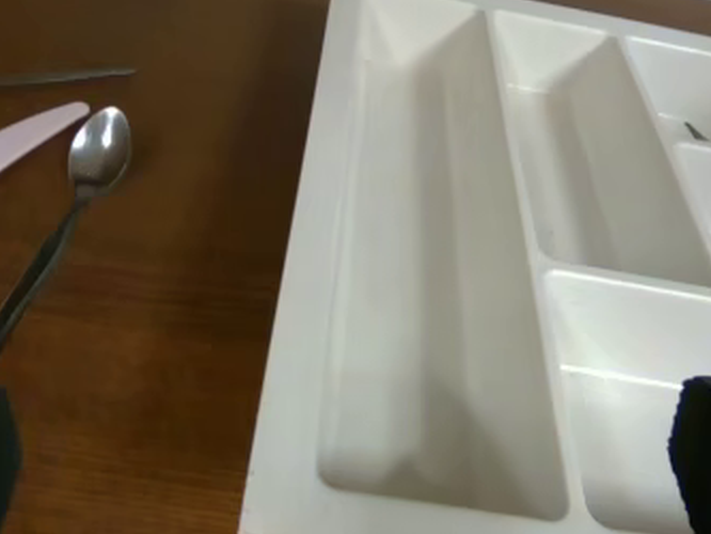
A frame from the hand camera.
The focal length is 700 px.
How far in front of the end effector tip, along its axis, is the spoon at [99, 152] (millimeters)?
209 mm
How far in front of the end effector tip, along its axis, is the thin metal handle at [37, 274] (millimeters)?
155 mm
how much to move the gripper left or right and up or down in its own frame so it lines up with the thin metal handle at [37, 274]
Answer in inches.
left: 4.8 in, down: 3.3 in
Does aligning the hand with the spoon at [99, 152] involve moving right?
no
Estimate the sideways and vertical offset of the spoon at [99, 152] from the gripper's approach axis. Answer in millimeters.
left: 111 mm, down: 55 mm
